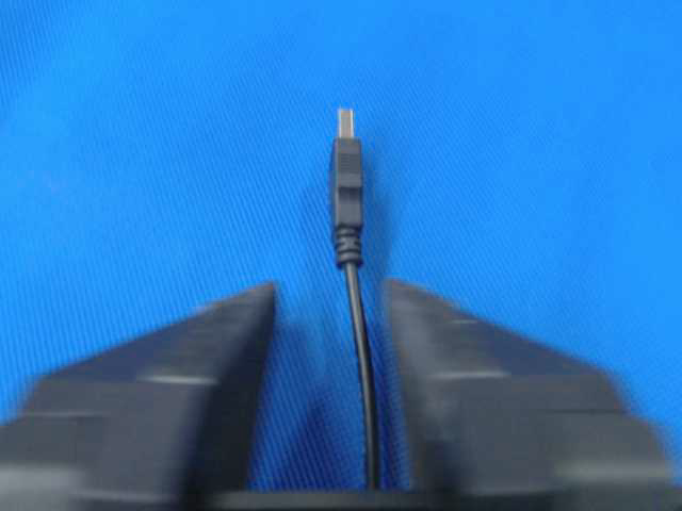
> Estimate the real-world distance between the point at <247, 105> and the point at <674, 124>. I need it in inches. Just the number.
4.7
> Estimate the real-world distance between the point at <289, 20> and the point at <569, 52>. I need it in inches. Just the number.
3.3
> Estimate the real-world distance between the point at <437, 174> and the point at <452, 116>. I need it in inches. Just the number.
0.8
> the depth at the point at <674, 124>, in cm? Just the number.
19.4
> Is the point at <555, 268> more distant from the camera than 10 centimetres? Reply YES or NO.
YES.
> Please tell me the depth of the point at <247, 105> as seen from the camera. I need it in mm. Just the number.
195
